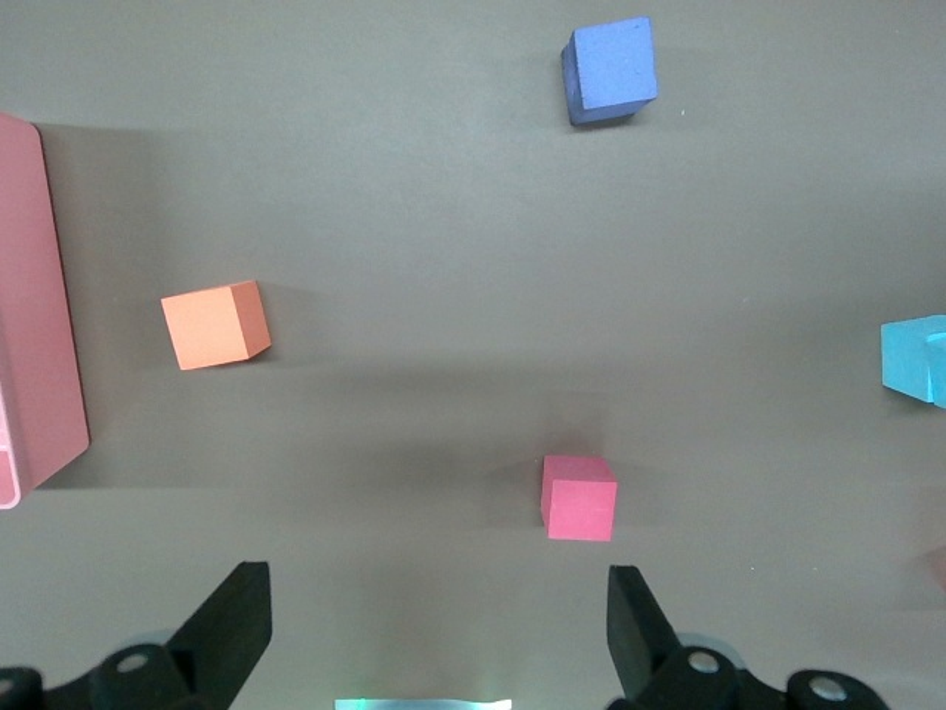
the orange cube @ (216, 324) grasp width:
8 centimeters
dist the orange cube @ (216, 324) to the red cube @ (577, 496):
34 centimeters
